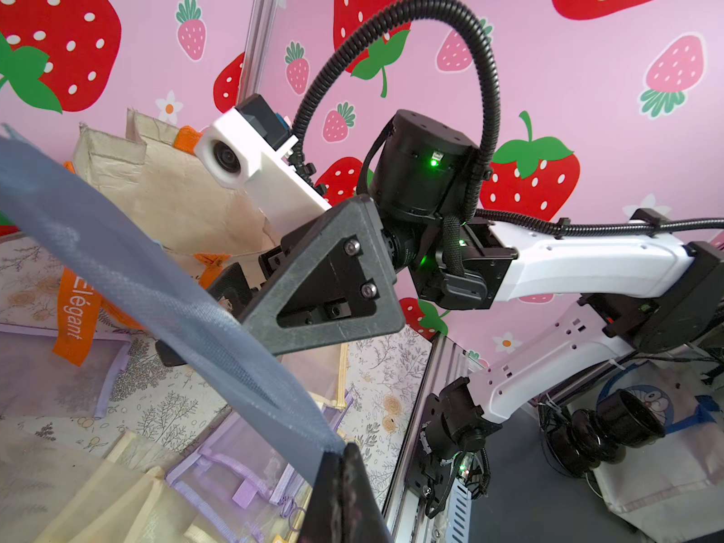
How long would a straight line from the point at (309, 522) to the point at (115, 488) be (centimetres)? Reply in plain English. Around 40.4 cm, point to point.
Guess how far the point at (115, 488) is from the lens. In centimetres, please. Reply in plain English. It's 31.4 cm away.
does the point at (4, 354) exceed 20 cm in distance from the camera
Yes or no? yes
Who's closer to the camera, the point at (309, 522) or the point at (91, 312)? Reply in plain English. The point at (309, 522), it seems.
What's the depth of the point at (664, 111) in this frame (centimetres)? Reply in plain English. The depth is 50.3 cm.
